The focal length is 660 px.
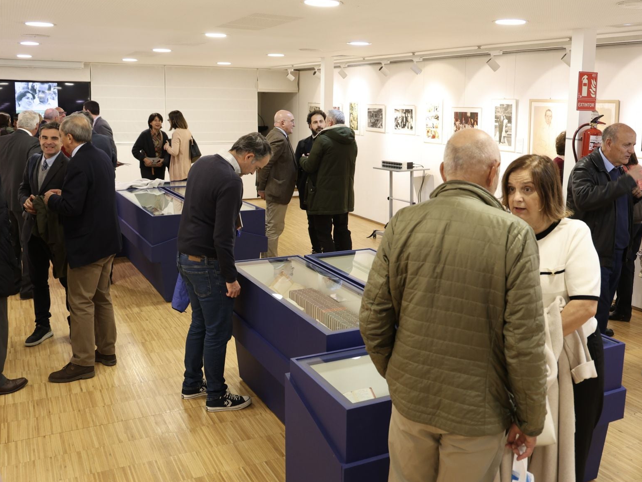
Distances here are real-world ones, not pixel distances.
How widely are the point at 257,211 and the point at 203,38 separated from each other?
2.37 metres

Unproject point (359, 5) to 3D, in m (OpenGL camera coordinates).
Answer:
(0.29, 1.77, -4.99)

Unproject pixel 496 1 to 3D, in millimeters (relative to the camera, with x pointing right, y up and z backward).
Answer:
(1242, 1691, -4720)

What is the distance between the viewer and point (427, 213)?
2.06 m

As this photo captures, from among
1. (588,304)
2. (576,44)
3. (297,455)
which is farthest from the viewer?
(576,44)

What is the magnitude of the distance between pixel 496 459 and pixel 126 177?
12.3 m

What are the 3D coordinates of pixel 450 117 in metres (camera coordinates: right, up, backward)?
(1.88, 1.80, -9.69)

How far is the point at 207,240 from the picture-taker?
152 inches

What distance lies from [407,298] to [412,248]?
0.54 ft

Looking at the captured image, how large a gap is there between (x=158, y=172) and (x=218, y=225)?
591cm

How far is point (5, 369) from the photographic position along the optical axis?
487 cm

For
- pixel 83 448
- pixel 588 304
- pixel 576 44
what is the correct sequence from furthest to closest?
pixel 576 44, pixel 83 448, pixel 588 304

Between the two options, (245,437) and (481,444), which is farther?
(245,437)

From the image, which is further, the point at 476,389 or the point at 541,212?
the point at 541,212

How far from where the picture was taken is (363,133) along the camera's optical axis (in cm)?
1209

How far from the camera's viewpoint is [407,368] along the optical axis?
211 cm

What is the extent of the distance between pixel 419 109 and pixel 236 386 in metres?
6.87

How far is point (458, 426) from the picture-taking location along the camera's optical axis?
2.01 m

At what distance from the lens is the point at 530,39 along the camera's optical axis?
24.2ft

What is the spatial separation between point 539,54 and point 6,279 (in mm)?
6491

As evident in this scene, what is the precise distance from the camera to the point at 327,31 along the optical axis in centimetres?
683

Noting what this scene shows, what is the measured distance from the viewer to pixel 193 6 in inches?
205

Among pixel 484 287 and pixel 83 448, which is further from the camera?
pixel 83 448
